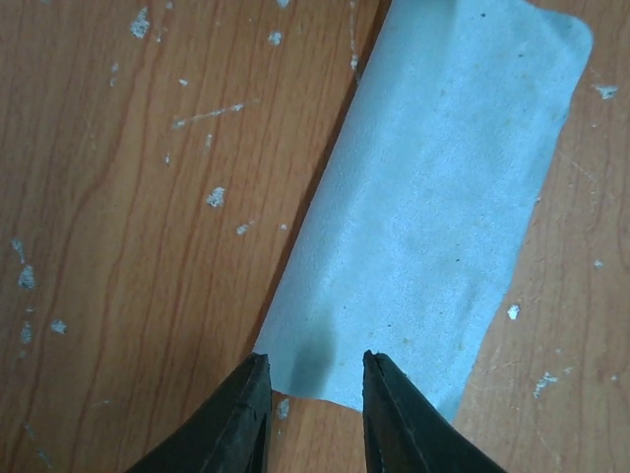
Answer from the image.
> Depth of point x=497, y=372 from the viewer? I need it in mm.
Approximately 124 millimetres.
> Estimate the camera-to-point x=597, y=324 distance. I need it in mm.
Estimated at 127 millimetres.
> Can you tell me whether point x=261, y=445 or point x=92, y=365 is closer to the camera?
Point x=261, y=445.
